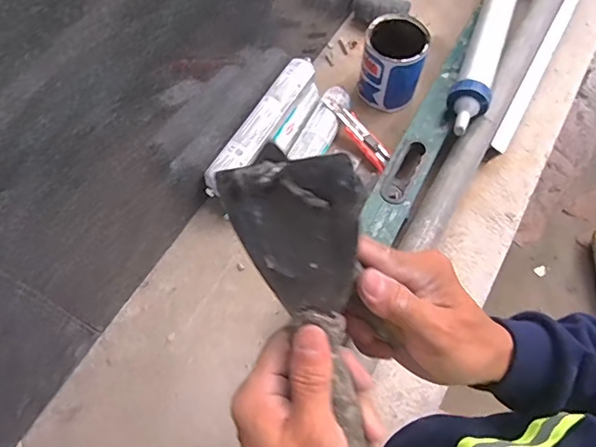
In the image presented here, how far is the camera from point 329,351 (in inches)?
10.73

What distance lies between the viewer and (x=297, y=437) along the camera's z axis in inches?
9.97

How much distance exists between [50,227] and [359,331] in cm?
33.5

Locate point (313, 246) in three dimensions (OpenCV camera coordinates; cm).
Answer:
(0.9, 1.3, 27.2)

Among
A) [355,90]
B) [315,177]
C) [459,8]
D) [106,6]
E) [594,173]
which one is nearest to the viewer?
[315,177]

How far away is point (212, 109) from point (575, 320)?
572mm

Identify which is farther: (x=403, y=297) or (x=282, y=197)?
(x=403, y=297)

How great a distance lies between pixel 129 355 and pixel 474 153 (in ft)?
1.92

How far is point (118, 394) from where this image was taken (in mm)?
655

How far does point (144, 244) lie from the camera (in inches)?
26.60

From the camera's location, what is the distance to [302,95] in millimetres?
812

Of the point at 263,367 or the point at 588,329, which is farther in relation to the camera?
the point at 588,329

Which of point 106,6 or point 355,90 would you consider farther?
point 355,90

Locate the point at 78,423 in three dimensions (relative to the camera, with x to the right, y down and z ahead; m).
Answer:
(-0.286, 0.261, 0.640)

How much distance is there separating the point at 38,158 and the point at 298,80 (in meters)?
0.46

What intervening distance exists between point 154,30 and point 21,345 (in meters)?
0.37

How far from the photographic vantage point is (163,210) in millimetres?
680

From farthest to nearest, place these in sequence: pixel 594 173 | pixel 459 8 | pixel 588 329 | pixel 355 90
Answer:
pixel 594 173 > pixel 459 8 > pixel 355 90 > pixel 588 329

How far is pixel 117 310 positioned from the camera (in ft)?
2.28

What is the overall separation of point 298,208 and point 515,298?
57.17 inches

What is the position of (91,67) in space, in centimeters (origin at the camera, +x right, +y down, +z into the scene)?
(-18.3, -13.8, 43.4)

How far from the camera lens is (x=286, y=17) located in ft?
3.14

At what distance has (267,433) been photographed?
258 millimetres
